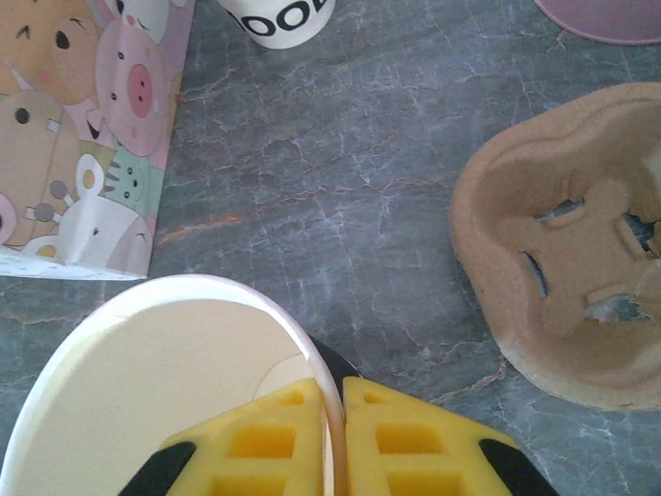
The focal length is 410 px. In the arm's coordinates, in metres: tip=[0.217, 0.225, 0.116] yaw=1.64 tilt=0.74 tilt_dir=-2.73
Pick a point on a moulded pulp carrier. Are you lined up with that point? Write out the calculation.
Moulded pulp carrier: at (568, 258)
Where the gripper would land if lowered vertically: (400, 368)
Offset right in the image ≈ 0.076 m
Offset up in the image ≈ 0.047 m
Image right, in the arm's axes = (cos(yaw), sin(yaw)) = (cos(1.64), sin(1.64)) = (-0.069, 0.998)
Image up, in the arm's axes = (-sin(yaw), cos(yaw)) = (-0.998, -0.069)
Move = offset right · image right + offset up · image up = 0.076 · (-0.069, 0.998) + 0.047 · (-0.998, -0.069) = (-0.052, 0.073) m
Goal = tip + move = (0.217, 0.225) + (-0.052, 0.073) = (0.165, 0.298) m
Length of the move = √((-0.052)² + 0.073²) = 0.090 m
Lined up (within 0.02 m)? 0.090 ≥ 0.02, so no
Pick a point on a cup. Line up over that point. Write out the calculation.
Cup: at (155, 382)
Where the gripper would land if lowered vertically: (400, 368)
Offset right in the image ≈ -0.061 m
Offset up in the image ≈ 0.000 m
Image right, in the arm's axes = (cos(yaw), sin(yaw)) = (cos(1.64), sin(1.64)) = (-0.069, 0.998)
Image up, in the arm's axes = (-sin(yaw), cos(yaw)) = (-0.998, -0.069)
Move = offset right · image right + offset up · image up = -0.061 · (-0.069, 0.998) + 0.000 · (-0.998, -0.069) = (0.004, -0.061) m
Goal = tip + move = (0.217, 0.225) + (0.004, -0.061) = (0.221, 0.164) m
Length of the move = √(0.004² + (-0.061)²) = 0.061 m
Lined up to begin with (within 0.02 m)? 0.061 ≥ 0.02, so no
